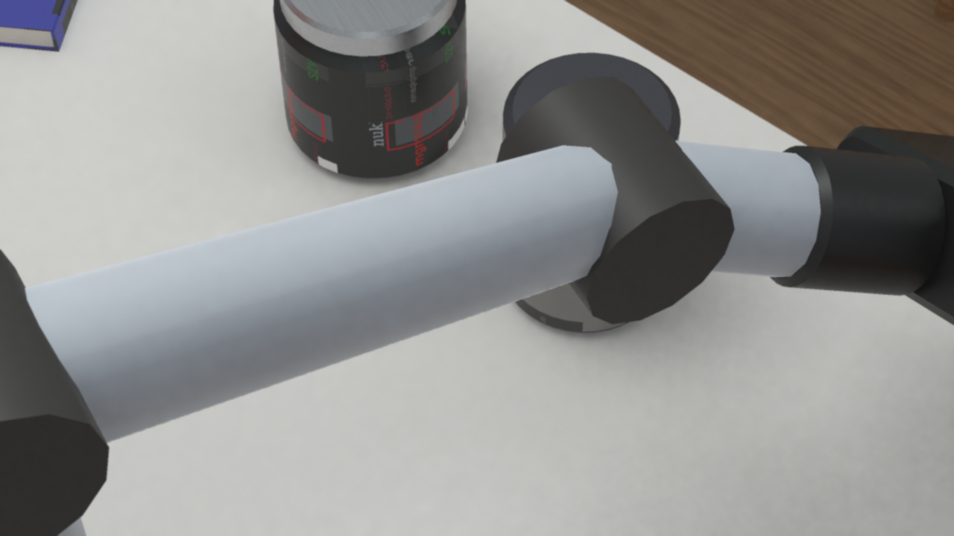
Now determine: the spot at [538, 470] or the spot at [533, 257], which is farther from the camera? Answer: Looks like the spot at [538, 470].
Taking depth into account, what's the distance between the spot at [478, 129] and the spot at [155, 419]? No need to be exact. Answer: Close to 469 millimeters.
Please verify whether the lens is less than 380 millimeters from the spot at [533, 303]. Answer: no
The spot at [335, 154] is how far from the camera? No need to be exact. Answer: 947 millimeters, roughly.
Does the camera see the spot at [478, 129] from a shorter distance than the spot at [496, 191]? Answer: no
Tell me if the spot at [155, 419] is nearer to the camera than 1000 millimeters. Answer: yes
